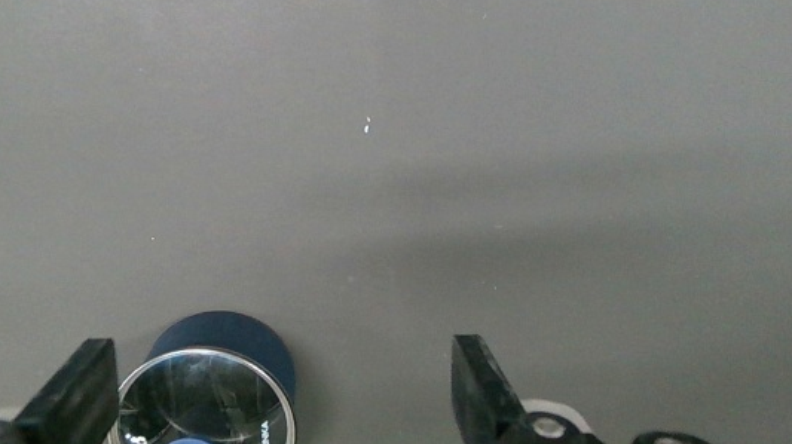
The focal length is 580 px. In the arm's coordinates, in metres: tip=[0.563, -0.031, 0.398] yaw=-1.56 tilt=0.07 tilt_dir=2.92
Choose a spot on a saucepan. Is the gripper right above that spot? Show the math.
Saucepan: at (266, 334)
Going straight down, the gripper lands at: (319, 155)
Error right in the picture ≈ -0.057 m
Error up in the picture ≈ -0.182 m
Picture right, in the arm's axes = (cos(yaw), sin(yaw)) = (cos(-1.56), sin(-1.56)) = (0.011, -1.000)
Picture up, in the arm's axes = (-sin(yaw), cos(yaw)) = (1.000, 0.011)
Move = error right × picture right + error up × picture up = -0.057 × (0.011, -1.000) + (-0.182) × (1.000, 0.011) = (-0.183, 0.055) m
Target = tip + move = (0.563, -0.031) + (-0.183, 0.055) = (0.380, 0.024) m
Length of the move = √((-0.183)² + 0.055²) = 0.191 m
Lined up (within 0.02 m)? 0.191 ≥ 0.02, so no
